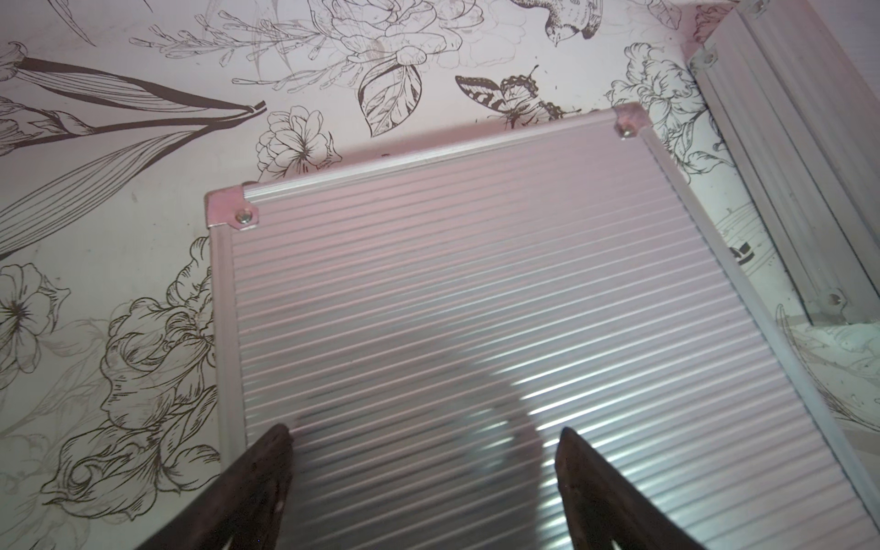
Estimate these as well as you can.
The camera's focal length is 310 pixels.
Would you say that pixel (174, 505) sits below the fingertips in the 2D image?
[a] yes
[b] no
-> a
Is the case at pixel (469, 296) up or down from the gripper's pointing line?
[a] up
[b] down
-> a
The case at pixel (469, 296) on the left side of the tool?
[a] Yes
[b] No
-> b
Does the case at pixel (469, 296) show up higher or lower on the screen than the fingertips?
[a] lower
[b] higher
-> b
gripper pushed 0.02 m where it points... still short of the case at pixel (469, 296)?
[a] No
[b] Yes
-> b
